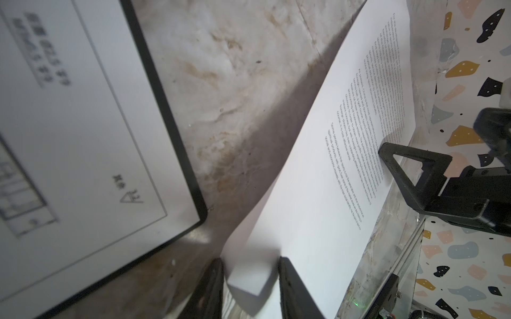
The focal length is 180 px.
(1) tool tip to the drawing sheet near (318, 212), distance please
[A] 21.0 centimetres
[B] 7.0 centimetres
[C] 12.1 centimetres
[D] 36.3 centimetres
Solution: B
